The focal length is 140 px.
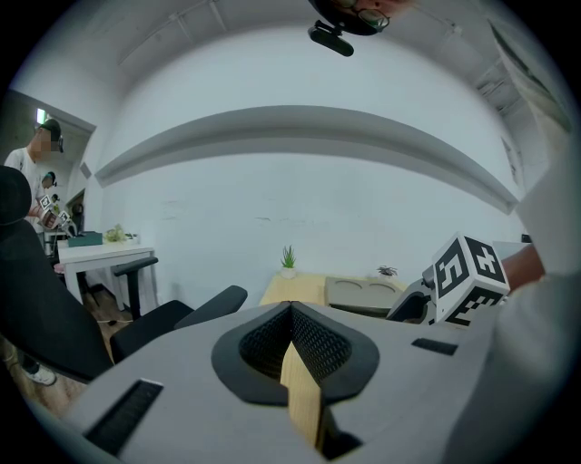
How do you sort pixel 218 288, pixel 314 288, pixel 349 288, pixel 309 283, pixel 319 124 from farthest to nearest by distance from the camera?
pixel 218 288 > pixel 319 124 > pixel 309 283 > pixel 314 288 > pixel 349 288

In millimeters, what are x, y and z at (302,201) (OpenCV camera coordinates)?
(62, -151, 649)

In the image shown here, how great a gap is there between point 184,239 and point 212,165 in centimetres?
47.6

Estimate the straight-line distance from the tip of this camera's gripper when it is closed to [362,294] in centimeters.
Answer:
30.7

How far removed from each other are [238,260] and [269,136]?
69.5 cm

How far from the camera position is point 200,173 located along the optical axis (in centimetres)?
69.8

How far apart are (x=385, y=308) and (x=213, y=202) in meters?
0.845

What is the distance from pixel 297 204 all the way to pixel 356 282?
1.399ft

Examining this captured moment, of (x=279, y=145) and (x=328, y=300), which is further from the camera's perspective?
(x=279, y=145)

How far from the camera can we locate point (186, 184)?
708 millimetres

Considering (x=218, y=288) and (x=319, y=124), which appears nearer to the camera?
(x=319, y=124)

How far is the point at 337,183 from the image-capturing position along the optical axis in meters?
0.633

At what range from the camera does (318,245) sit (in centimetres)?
64.7

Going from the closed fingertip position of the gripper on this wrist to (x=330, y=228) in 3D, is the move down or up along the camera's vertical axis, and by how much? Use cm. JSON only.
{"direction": "up", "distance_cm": 7.2}

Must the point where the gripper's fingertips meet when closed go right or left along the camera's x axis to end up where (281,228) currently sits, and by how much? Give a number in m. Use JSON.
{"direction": "left", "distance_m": 0.047}

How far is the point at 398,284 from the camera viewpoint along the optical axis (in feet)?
1.744

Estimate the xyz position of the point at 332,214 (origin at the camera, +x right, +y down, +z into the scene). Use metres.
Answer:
(0.205, -0.089, 0.638)

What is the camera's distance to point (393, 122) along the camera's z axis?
0.457 metres

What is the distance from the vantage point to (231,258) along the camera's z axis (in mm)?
688

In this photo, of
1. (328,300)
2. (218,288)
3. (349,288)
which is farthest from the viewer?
(218,288)

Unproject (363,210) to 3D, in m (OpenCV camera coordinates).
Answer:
(0.363, -0.109, 0.624)

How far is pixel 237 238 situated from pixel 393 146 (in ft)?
3.341

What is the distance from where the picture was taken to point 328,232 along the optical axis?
2.104 feet

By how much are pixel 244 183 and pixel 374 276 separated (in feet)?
2.723

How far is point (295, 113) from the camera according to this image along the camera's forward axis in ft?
1.744

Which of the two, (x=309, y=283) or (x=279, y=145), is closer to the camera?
(x=309, y=283)

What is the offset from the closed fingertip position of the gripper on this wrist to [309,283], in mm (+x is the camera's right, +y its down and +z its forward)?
(68, 147, 412)
